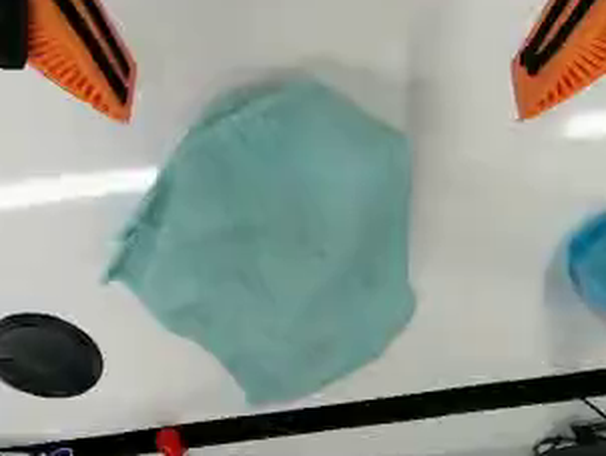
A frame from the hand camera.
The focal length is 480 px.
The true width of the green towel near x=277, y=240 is 8.2 in.
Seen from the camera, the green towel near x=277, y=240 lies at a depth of 11.9 in.
